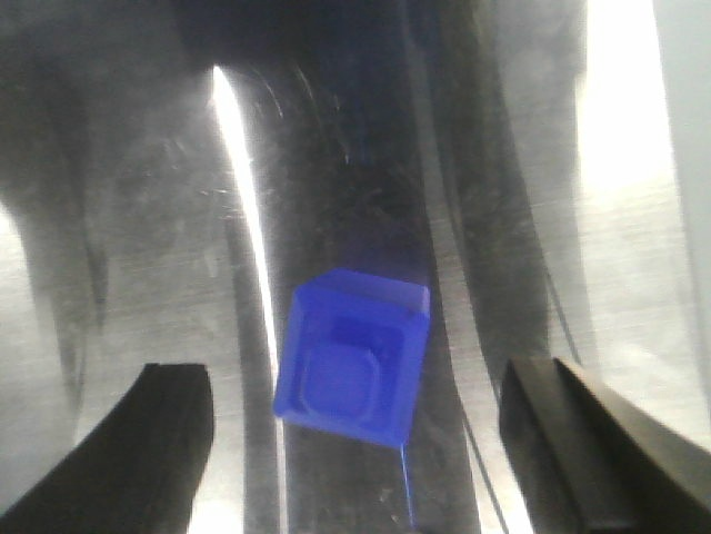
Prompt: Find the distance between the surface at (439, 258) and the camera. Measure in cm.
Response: about 24.6 cm

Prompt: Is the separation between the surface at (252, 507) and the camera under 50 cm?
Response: yep

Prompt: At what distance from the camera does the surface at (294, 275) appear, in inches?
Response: about 9.9 in

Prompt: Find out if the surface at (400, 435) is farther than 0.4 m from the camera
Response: nope

